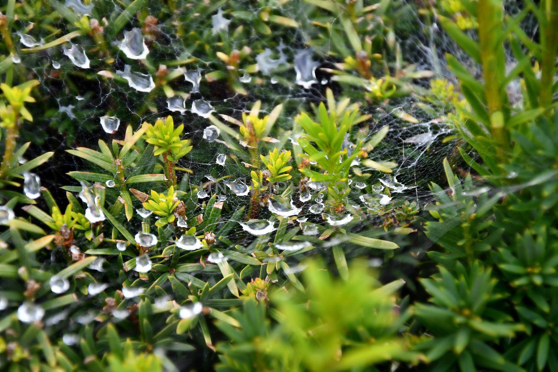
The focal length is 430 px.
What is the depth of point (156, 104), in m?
0.236
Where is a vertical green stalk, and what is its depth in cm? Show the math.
Pixel: (170, 172)
Edge pixels: (165, 152), (174, 187)
Span in pixels = √((174 - 165)² + (187 - 152)²) = 36 px
True span ≈ 1.6 cm
Depth = focal length · true span / span in pixels = 430 · 1.6 / 36 = 19.1 cm
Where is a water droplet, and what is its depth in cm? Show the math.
Pixel: (91, 204)
Edge pixels: (82, 182), (98, 221)
Span in pixels = √((98 - 82)² + (221 - 182)²) = 42 px
True span ≈ 1.7 cm
Depth = focal length · true span / span in pixels = 430 · 1.7 / 42 = 17.4 cm
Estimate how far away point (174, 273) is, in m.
0.164
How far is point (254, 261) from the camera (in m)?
0.166
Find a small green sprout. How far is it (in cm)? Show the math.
Pixel: (328, 149)
Edge pixels: (321, 103), (337, 203)
Span in pixels = √((337 - 321)² + (203 - 103)²) = 101 px
True span ≈ 3.8 cm
Depth = focal length · true span / span in pixels = 430 · 3.8 / 101 = 16.2 cm
